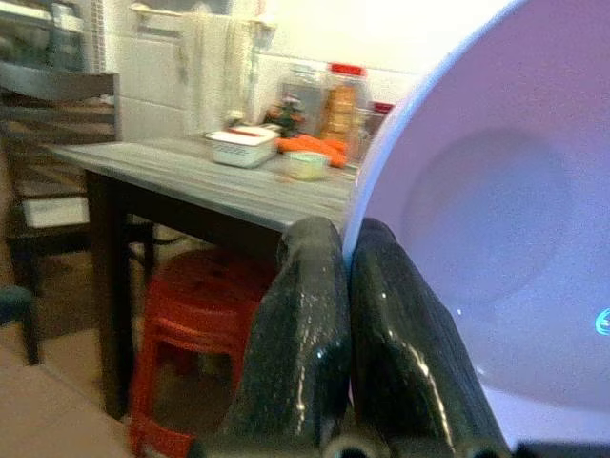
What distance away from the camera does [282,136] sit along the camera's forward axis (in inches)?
41.67

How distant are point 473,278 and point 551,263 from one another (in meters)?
0.03

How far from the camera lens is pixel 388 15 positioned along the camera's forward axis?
1.02m

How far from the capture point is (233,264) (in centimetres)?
91.0

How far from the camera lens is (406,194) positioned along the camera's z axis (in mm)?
115

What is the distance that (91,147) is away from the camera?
2.718 ft

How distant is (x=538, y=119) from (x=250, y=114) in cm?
126.3

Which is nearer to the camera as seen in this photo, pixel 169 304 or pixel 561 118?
pixel 561 118

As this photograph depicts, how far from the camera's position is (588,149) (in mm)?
121

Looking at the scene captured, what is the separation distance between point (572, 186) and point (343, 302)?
108mm

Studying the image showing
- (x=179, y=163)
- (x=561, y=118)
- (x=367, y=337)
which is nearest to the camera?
(x=367, y=337)

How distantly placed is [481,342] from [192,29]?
135.6cm

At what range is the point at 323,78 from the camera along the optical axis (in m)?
1.10

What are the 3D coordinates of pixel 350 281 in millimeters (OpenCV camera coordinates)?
(9, 11, 74)

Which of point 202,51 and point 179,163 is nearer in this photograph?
point 179,163

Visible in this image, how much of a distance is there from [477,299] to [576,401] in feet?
0.16

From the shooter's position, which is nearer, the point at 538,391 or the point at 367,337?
the point at 367,337

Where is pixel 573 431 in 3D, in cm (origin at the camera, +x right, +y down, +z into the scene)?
(9.2, 7.1, 13.1)

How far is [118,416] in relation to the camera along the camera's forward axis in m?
0.97

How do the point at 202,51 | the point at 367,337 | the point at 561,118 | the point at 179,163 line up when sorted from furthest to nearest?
the point at 202,51 > the point at 179,163 > the point at 561,118 > the point at 367,337

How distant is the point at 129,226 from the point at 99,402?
0.53 metres

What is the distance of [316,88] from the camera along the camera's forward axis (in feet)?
3.69

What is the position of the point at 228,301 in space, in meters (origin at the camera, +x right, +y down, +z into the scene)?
(-0.161, 0.166, 0.810)
